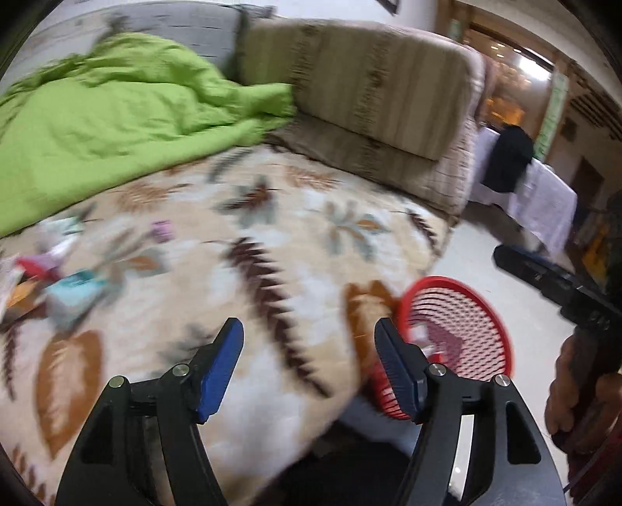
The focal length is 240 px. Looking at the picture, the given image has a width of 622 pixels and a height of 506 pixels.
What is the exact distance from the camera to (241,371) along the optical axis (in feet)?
0.636

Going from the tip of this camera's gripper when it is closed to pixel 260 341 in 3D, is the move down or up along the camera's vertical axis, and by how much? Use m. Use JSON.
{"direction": "down", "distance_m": 0.046}

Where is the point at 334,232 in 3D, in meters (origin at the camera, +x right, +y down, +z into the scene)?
(0.041, -0.042, 0.377)

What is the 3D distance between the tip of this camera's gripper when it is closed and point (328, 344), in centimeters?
12.1

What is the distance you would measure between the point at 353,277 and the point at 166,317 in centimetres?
23.3

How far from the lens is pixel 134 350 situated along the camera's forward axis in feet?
0.572

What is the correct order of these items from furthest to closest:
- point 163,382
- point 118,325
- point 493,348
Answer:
1. point 493,348
2. point 118,325
3. point 163,382

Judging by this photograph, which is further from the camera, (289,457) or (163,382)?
(289,457)

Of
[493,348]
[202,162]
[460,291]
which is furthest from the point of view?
[202,162]

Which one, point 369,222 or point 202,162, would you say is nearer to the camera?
point 369,222

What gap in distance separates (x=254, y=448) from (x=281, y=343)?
0.107 m

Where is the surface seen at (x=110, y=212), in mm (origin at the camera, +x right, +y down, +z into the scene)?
(-363, -85, 317)

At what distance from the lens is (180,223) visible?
13.05 inches

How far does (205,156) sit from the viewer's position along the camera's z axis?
1.759 ft

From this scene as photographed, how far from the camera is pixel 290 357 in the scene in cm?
21.6

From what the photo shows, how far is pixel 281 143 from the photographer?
2.102 feet

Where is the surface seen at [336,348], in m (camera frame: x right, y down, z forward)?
(0.028, 0.093, 0.238)

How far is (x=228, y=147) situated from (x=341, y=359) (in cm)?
60.0

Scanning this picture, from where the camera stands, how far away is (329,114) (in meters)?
0.609

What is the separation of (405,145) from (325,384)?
54.1 centimetres

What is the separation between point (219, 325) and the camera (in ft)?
0.725

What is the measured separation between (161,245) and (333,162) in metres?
0.475

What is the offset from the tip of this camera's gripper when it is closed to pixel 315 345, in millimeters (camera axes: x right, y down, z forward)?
(6, 52, 101)

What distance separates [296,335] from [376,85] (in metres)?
0.581

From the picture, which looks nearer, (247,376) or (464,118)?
(247,376)

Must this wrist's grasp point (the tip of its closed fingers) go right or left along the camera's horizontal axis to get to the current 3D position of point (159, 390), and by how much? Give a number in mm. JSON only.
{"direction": "left", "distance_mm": 51}

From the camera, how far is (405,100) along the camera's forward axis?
43.1 centimetres
